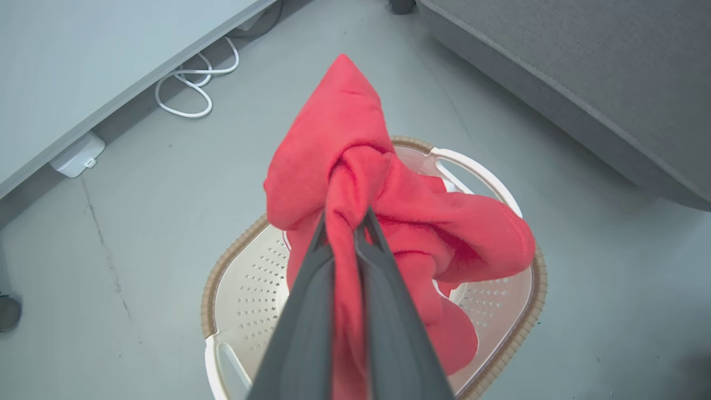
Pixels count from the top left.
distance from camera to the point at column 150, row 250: 44.2 centimetres
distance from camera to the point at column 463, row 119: 47.5 centimetres
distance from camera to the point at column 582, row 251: 37.4 centimetres
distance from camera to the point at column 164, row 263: 43.3 centimetres
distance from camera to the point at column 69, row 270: 44.2 centimetres
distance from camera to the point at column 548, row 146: 43.7 centimetres
